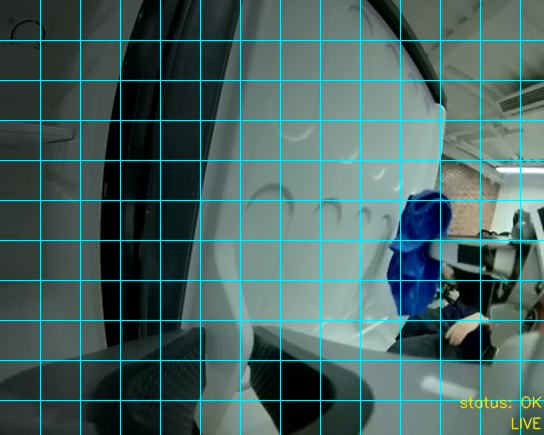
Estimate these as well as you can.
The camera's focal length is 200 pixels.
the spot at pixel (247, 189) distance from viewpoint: 11.8 centimetres
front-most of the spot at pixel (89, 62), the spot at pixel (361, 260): the spot at pixel (89, 62)
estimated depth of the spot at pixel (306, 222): 15.9 centimetres
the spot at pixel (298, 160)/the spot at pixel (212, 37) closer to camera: the spot at pixel (212, 37)
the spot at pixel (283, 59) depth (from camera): 10.9 centimetres
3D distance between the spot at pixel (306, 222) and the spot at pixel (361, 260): 12.7 centimetres
